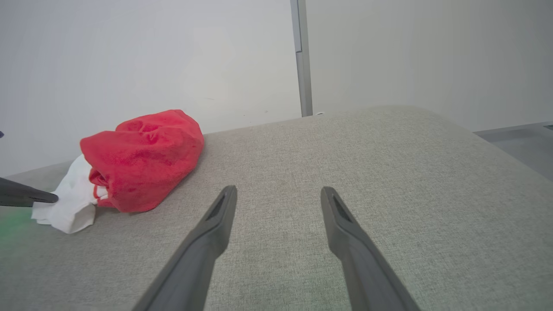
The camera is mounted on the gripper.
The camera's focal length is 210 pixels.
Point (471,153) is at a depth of 25.6 centimeters.
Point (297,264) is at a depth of 16.9 centimeters.
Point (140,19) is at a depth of 47.3 centimeters.
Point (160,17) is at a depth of 47.6 centimeters.
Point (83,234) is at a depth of 22.4 centimeters.
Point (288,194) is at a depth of 23.0 centimeters.
